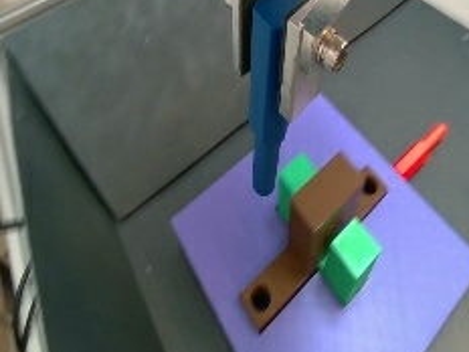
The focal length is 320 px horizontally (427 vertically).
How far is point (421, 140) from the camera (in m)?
0.43
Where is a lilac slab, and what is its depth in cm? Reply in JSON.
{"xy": [316, 346], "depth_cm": 28.1}
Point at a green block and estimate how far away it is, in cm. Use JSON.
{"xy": [348, 261], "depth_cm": 26.1}
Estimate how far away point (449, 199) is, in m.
0.40
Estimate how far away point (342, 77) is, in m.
0.52
